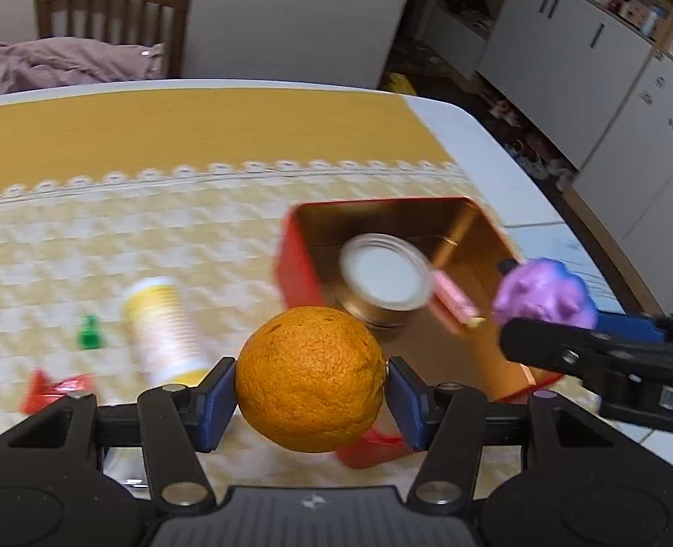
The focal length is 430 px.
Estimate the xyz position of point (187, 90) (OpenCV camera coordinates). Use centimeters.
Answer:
(-18.7, -23.2, 49.0)

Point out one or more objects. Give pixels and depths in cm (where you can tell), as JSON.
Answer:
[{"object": "red tin box", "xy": [296, 259], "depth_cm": 29.5}, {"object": "yellow cloth", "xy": [56, 236], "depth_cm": 31.5}, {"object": "red wrapper", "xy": [54, 390]}]

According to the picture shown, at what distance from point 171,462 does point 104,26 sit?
1.189 metres

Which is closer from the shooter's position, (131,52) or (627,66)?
(131,52)

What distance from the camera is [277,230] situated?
0.383m

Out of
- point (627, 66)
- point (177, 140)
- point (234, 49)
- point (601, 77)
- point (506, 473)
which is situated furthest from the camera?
point (601, 77)

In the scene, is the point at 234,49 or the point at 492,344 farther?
the point at 234,49

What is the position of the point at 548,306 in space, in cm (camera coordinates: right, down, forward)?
(9.0, 1.4, 16.8)

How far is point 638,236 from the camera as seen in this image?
66.70 inches

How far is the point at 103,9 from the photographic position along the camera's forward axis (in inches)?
33.02

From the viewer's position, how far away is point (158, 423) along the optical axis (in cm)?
8.3

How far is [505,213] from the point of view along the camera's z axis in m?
0.503

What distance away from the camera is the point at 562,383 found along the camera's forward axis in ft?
1.169

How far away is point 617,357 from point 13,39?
1343 mm

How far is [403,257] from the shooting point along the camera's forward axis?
35.9 cm

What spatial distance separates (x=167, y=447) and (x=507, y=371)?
321mm

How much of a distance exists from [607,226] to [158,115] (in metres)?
2.108

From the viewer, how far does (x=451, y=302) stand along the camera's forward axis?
36.0 cm
